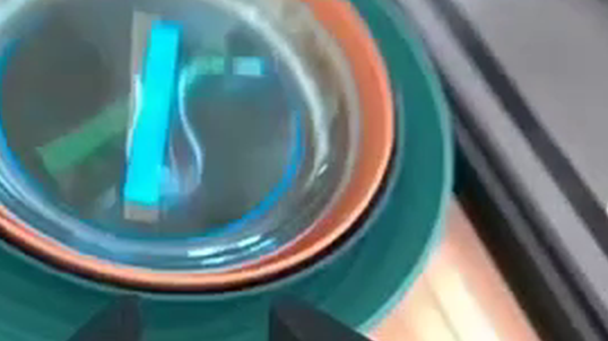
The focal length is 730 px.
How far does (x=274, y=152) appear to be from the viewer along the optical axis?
0.943 ft

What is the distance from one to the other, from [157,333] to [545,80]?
1658mm

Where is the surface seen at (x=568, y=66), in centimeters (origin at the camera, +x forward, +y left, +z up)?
(181.7, -57.5, 23.1)

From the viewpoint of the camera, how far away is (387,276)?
26.5 centimetres

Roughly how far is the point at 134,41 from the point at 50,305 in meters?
0.128

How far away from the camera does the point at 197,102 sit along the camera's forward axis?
0.296 metres

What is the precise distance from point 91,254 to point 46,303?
0.87 inches

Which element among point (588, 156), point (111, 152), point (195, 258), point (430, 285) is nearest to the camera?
point (195, 258)

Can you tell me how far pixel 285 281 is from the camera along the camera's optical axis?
247 millimetres

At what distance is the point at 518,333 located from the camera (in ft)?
1.035

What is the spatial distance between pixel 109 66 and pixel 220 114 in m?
0.049

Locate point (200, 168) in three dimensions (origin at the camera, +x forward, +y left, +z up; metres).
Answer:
(0.276, 0.040, 0.001)

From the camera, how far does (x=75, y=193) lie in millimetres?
251

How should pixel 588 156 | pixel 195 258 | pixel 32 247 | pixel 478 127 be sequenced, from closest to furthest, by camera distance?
pixel 32 247
pixel 195 258
pixel 478 127
pixel 588 156

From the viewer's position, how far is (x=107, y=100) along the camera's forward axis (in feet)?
0.925

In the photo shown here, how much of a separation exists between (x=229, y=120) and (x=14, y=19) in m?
0.095

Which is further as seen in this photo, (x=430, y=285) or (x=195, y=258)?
(x=430, y=285)

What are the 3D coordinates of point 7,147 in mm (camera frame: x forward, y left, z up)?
(245, 104, 8)

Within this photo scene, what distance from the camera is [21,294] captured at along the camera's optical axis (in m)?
0.217

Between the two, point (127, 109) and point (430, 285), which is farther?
point (430, 285)

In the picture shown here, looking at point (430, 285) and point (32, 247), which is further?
point (430, 285)

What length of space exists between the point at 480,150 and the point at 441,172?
0.055 m

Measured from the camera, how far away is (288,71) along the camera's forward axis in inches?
12.28
